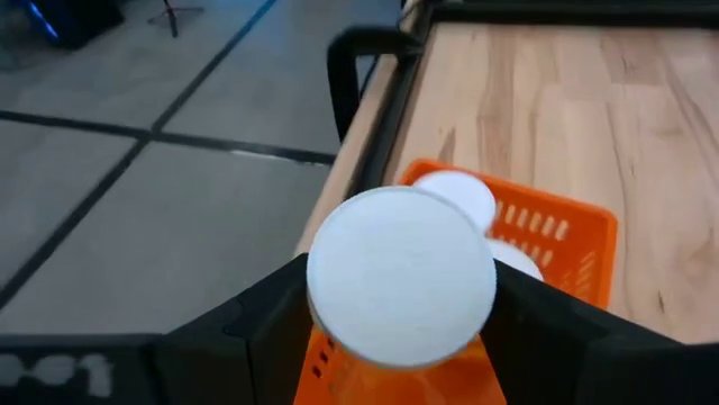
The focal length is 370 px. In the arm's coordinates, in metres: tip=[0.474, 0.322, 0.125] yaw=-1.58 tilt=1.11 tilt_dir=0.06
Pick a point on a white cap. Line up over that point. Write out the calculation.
White cap: at (401, 276)
Spot straight below the gripper: (395, 269)
Gap right in the image ~ 0.001 m
Gap up in the image ~ -0.016 m
Image right, in the arm's axes = (cos(yaw), sin(yaw)) = (cos(-1.58), sin(-1.58)) = (-0.009, -1.000)
Image up, in the arm's axes = (-sin(yaw), cos(yaw)) = (1.000, -0.009)
Move = gap right * image right + gap up * image up = 0.001 * (-0.009, -1.000) + (-0.016) * (1.000, -0.009) = (-0.016, -0.001) m
Target = tip + move = (0.474, 0.322) + (-0.016, -0.001) = (0.458, 0.321) m
Distance to move = sqrt((-0.016)**2 + (-0.001)**2) = 0.016 m
Already lined up (within 0.02 m)? 0.016 < 0.02, so yes
